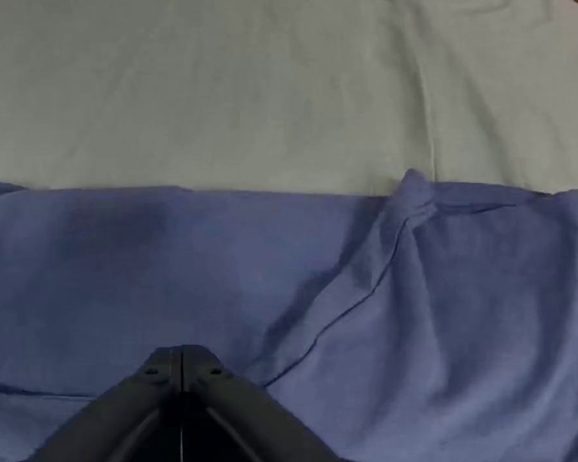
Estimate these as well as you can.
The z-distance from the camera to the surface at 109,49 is 25.0 cm.
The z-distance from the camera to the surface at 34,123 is 21.0 cm.
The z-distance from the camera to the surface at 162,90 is 23.1 cm.
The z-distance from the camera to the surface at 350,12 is 29.4 cm.
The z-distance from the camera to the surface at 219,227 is 17.3 cm.
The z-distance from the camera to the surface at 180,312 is 15.3 cm.
